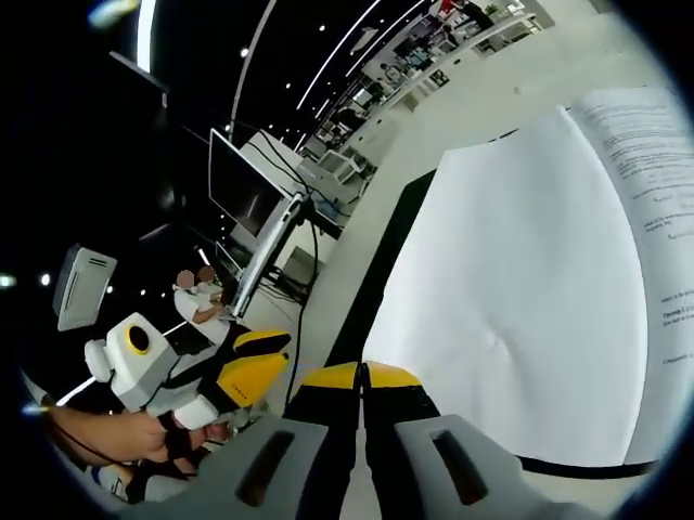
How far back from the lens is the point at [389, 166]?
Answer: Looking through the camera, the point at [389, 166] is about 53.9cm away.
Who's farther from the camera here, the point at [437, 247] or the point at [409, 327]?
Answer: In this photo, of the point at [437, 247] and the point at [409, 327], the more distant one is the point at [437, 247].
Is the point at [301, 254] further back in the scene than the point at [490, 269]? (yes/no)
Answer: yes
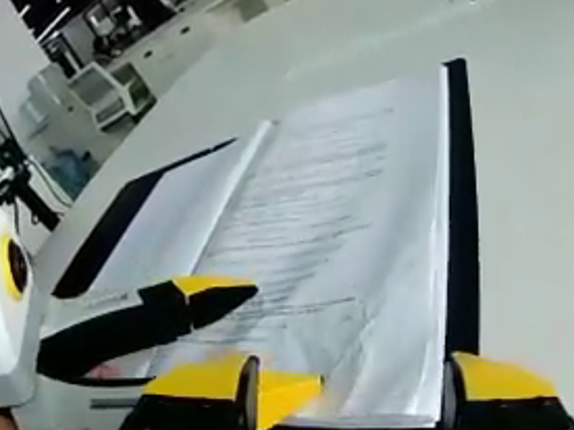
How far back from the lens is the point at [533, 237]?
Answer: Looking through the camera, the point at [533, 237] is about 18.9cm away.
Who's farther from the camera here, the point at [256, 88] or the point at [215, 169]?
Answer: In this photo, of the point at [256, 88] and the point at [215, 169], the more distant one is the point at [256, 88].
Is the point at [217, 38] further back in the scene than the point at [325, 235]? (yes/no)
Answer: yes
